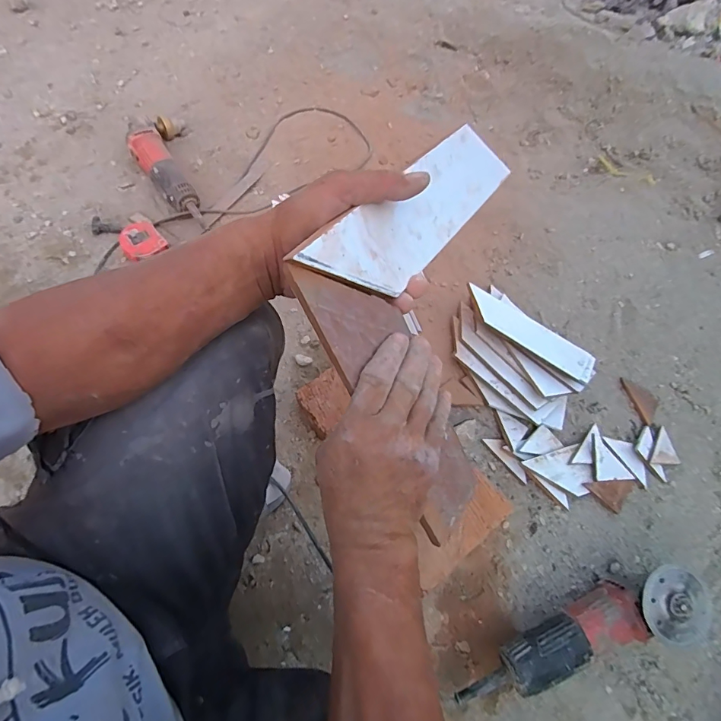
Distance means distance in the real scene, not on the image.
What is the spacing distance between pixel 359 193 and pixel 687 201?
107.1cm

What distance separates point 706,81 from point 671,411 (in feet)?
3.346

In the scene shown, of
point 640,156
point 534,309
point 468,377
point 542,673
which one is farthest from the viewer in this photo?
point 640,156

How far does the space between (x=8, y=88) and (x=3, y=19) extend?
1.011ft

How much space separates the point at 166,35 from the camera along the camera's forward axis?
1144mm

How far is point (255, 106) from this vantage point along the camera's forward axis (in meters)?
1.044

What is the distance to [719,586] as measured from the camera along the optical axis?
61.5 centimetres

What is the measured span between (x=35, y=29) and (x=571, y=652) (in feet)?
5.846

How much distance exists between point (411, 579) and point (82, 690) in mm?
193

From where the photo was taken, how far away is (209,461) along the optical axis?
34.9 centimetres

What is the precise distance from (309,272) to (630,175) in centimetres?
110.1

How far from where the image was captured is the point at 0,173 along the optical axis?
2.963 ft

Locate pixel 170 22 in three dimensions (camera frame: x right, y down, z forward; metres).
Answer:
(-0.521, -0.928, 1.173)

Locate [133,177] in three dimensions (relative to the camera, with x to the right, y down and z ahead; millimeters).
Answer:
(-488, -393, 918)

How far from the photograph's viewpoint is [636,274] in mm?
887

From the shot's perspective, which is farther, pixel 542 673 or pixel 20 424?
pixel 542 673

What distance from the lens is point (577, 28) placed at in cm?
118.2

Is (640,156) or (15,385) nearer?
(15,385)

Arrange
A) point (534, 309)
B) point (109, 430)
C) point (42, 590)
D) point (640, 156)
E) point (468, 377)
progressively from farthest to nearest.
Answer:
point (640, 156) > point (534, 309) > point (468, 377) > point (109, 430) > point (42, 590)

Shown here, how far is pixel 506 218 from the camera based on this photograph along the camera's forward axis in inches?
37.70

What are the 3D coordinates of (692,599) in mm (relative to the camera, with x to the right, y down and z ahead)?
(419, 302, 539)

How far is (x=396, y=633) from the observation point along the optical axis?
24.5 centimetres

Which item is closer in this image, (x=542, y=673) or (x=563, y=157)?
(x=542, y=673)
